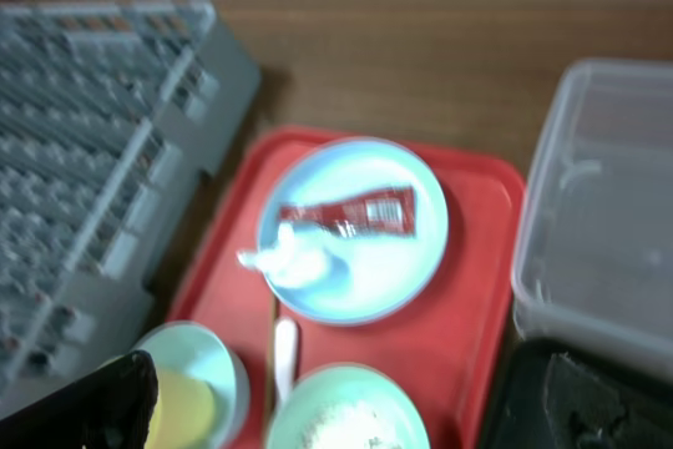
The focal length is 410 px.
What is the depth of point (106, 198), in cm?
37.5
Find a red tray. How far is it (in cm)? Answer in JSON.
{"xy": [433, 344], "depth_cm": 33.5}
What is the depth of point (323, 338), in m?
0.363
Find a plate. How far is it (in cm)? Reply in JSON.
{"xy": [385, 263], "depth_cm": 37.1}
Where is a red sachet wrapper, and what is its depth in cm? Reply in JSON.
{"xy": [377, 212], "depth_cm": 38.3}
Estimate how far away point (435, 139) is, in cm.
41.6
